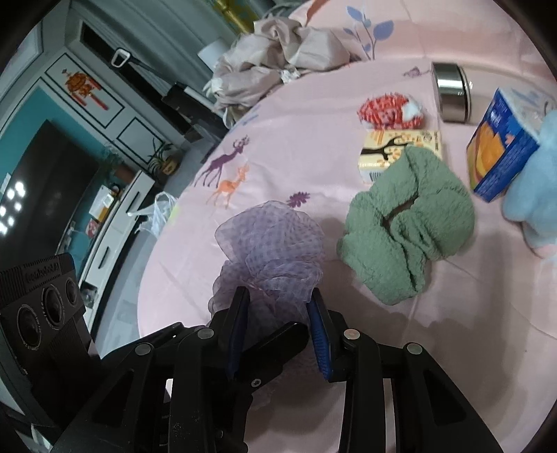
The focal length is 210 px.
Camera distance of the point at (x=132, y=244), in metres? 1.428
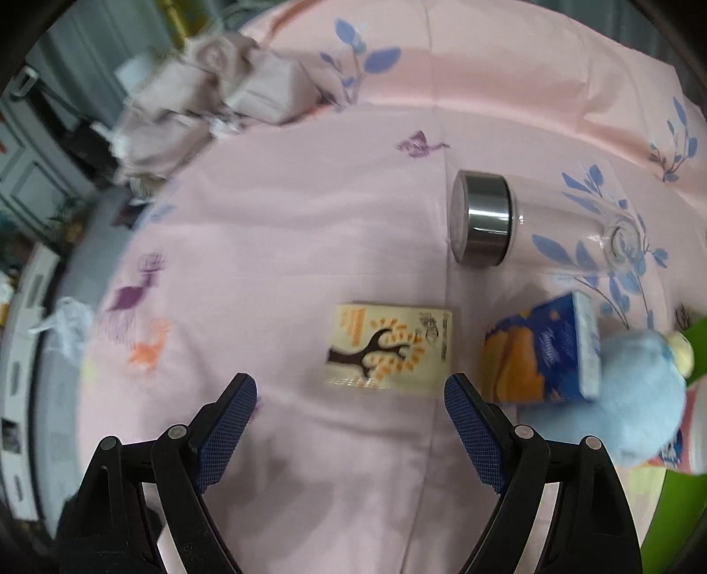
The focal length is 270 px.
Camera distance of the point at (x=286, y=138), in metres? 0.253
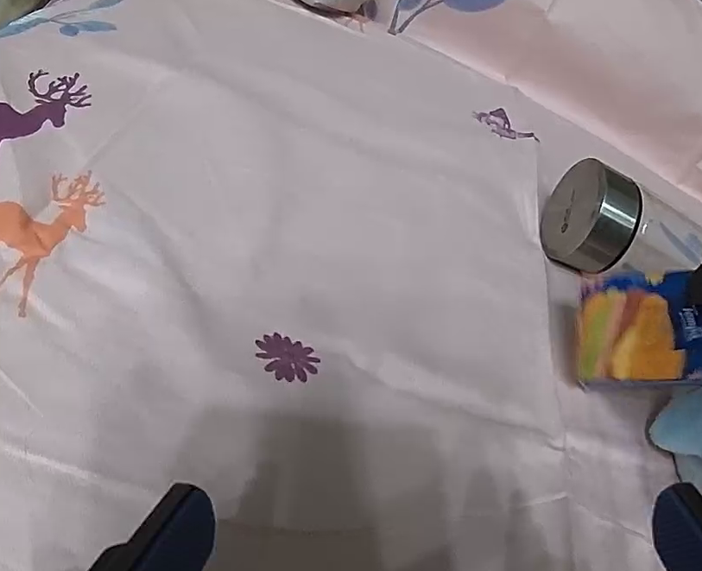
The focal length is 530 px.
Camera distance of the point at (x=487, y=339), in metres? 0.249
